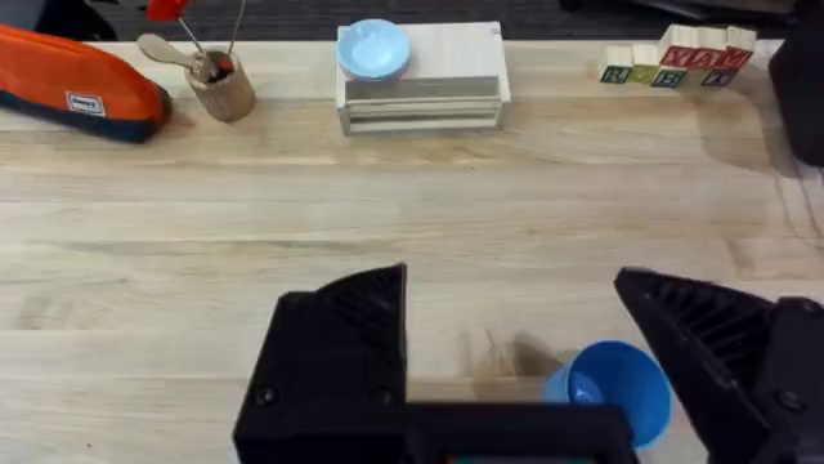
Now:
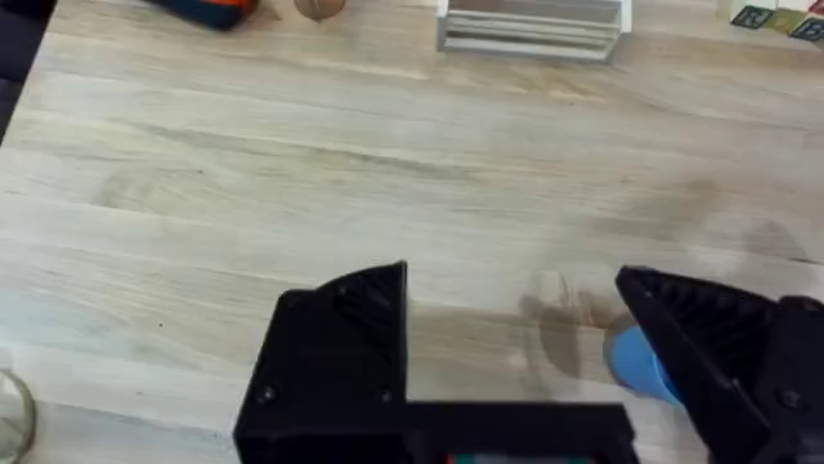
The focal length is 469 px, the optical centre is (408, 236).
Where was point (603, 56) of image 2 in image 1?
[493, 123]
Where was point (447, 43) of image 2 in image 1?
[352, 128]
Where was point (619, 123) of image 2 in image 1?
[519, 179]
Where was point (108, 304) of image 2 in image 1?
[30, 433]
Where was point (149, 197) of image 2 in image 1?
[72, 314]
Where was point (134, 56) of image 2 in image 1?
[51, 177]
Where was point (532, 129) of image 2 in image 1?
[441, 196]
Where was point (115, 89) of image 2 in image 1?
[32, 211]
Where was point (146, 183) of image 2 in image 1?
[67, 300]
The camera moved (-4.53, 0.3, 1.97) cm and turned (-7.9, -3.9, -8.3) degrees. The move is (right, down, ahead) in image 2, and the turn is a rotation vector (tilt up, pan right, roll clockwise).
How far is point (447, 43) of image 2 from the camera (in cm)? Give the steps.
Same point in image 1: (352, 128)
Lens distortion: small
Without the rotation = (352, 128) rotated by (7.9, 3.9, 8.3) degrees = (404, 53)
Disparity in x = 404 - 447 = -43 px
Pixels from centre = 404 - 408 = -4 px
Depth = (focal length * move right - pixels from centre * move ahead) / disparity = (469 * (-4.53) - (-4) * 1.97) / (-43) = (-2124.57 - (-7.88)) / (-43) = -2116.69 / (-43) = 49.2 cm
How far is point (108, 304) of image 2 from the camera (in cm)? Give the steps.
Same point in image 1: (30, 433)
Lens distortion: small
Without the rotation = (30, 433) rotated by (7.9, 3.9, 8.3) degrees = (75, 305)
Disparity in x = 75 - 108 = -33 px
Pixels from centre = 75 - 408 = -333 px
Depth = (focal length * move right - pixels from centre * move ahead) / disparity = (469 * (-4.53) - (-333) * 1.97) / (-33) = (-2124.57 - (-656.01)) / (-33) = -1468.56 / (-33) = 44.5 cm
